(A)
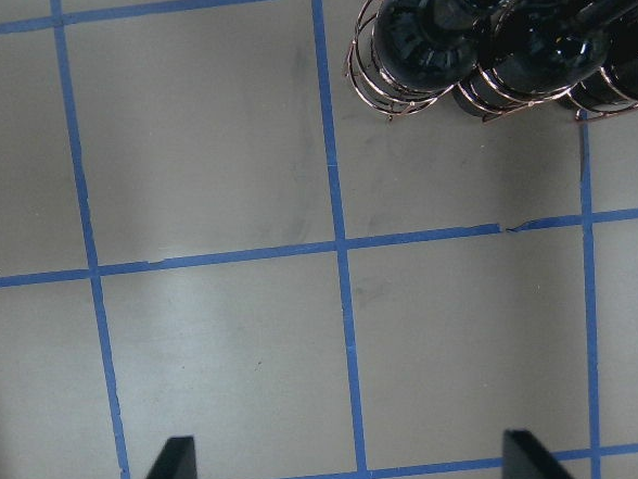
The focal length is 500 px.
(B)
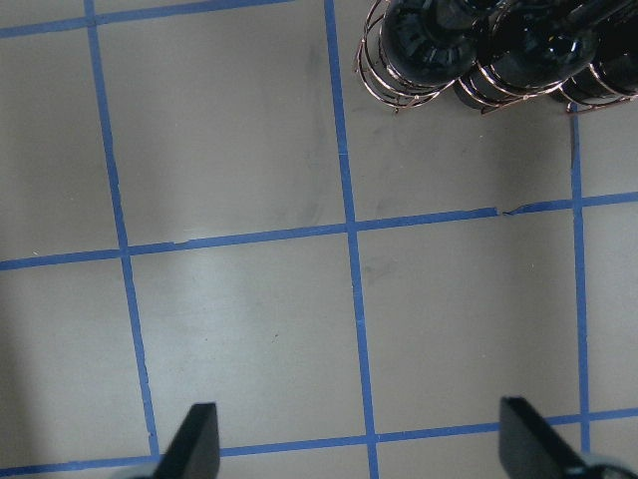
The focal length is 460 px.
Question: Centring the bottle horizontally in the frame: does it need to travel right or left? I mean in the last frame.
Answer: left

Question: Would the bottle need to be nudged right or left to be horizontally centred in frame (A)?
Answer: left

